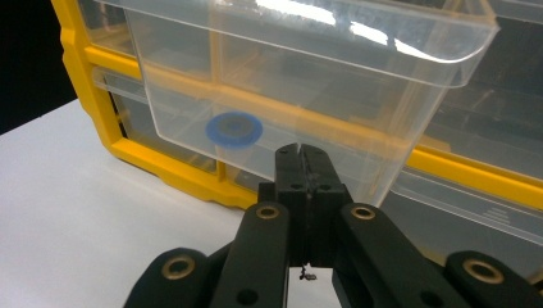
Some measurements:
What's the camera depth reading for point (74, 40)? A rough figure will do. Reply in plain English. About 21 cm.
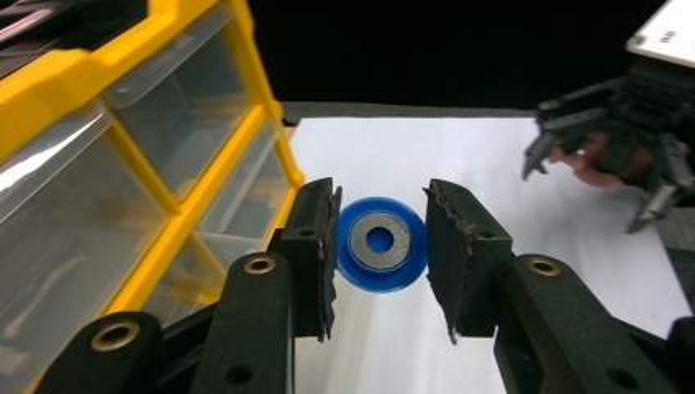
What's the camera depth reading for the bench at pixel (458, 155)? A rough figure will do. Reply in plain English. About 53 cm.
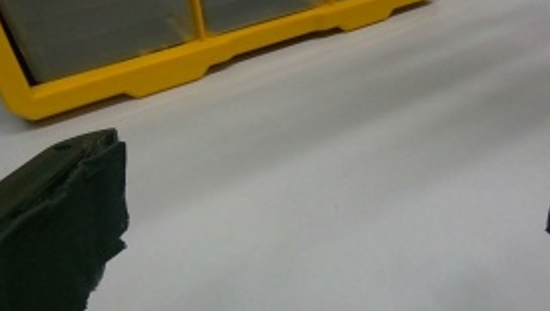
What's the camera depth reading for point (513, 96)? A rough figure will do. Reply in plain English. About 28 cm.
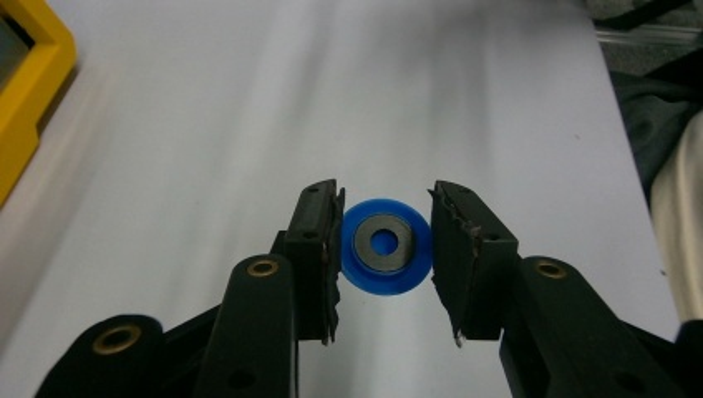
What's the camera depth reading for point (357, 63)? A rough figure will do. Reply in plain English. About 25 cm.
